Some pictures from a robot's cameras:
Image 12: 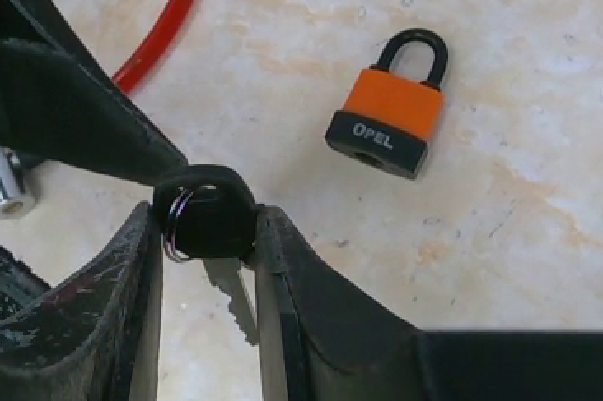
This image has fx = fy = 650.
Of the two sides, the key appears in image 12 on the left.
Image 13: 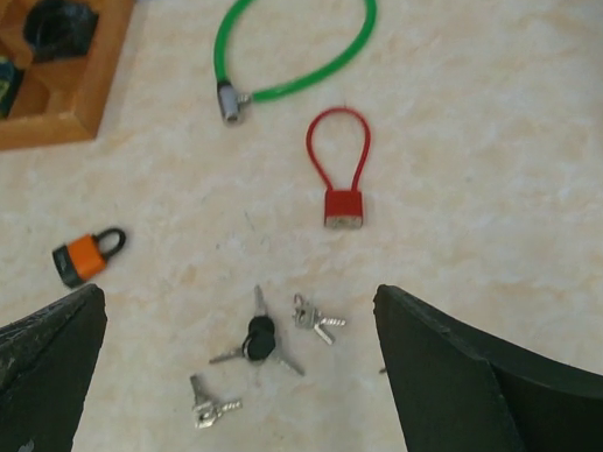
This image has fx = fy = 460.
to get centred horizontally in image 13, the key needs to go right.
